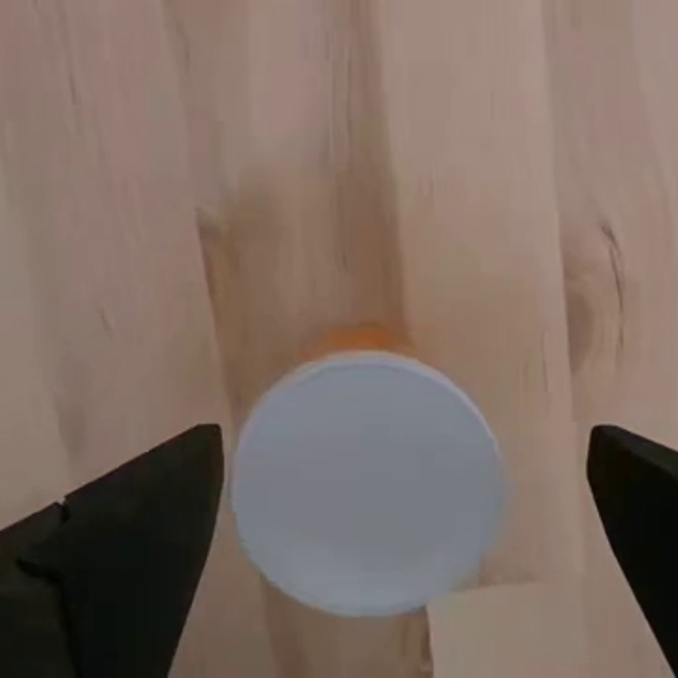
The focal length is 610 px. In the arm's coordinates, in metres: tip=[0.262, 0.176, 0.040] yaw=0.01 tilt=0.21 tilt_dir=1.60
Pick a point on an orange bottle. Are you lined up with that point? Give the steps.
Orange bottle: at (368, 479)
Where the gripper would land: (415, 444)
Error right in the picture ~ -0.008 m
Error up in the picture ~ -0.003 m
Picture right, in the arm's axes = (cos(yaw), sin(yaw)) = (cos(0.01), sin(0.01)) = (1.000, 0.010)
Picture up, in the arm's axes = (-sin(yaw), cos(yaw)) = (-0.010, 1.000)
Move = error right * picture right + error up * picture up = -0.008 * (1.000, 0.010) + (-0.003) * (-0.010, 1.000) = (-0.008, -0.003) m
Goal = tip + move = (0.262, 0.176) + (-0.008, -0.003) = (0.254, 0.173) m
Length of the move = sqrt((-0.008)**2 + (-0.003)**2) = 0.009 m
Lined up (within 0.02 m)? 0.009 < 0.02, so yes
